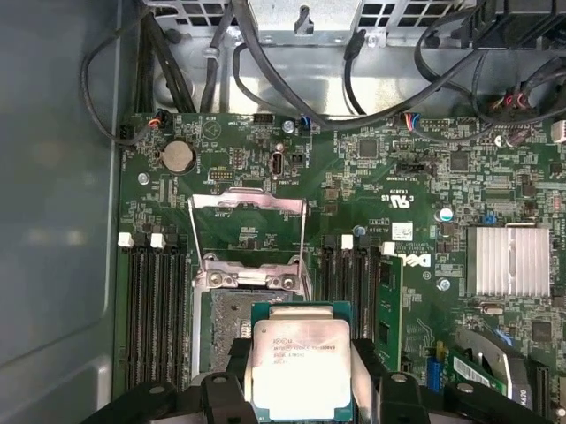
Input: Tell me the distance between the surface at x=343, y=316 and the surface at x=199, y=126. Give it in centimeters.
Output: 15.1 centimeters
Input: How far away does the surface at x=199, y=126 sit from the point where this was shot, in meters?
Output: 0.231 meters
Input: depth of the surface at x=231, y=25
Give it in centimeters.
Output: 23.6 centimeters
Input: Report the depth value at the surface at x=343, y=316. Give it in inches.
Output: 6.3 inches
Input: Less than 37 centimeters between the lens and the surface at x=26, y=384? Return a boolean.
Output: true
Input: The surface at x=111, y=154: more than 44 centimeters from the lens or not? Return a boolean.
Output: false
